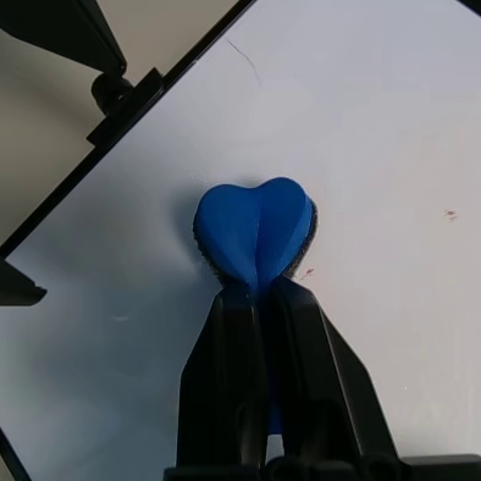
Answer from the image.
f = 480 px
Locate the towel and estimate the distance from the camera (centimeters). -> not in this picture
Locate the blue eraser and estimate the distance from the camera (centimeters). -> (x=254, y=225), 14.1 cm
